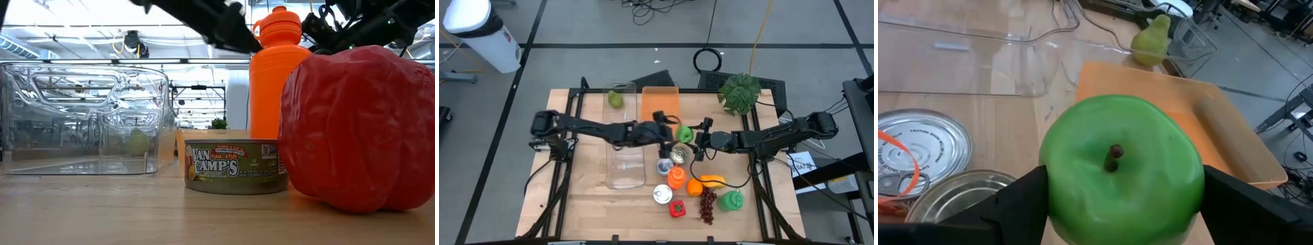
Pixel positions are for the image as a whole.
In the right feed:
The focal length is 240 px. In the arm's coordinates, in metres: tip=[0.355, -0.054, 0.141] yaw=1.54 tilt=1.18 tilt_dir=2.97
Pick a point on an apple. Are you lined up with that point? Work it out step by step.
Apple: at (1119, 177)
Spot straight below the gripper: (1121, 174)
Error right in the picture ≈ -0.009 m
Error up in the picture ≈ -0.013 m
Picture right, in the arm's axes = (cos(yaw), sin(yaw)) = (cos(1.54), sin(1.54)) = (0.031, 1.000)
Picture up, in the arm's axes = (-sin(yaw), cos(yaw)) = (-1.000, 0.031)
Move = error right × picture right + error up × picture up = -0.009 × (0.031, 1.000) + (-0.013) × (-1.000, 0.031) = (0.013, -0.009) m
New position = tip + move = (0.355, -0.054) + (0.013, -0.009) = (0.368, -0.063) m
Distance to move = √(0.013² + (-0.009)²) = 0.016 m
Lined up (within 0.02 m)? 0.016 < 0.02, so yes
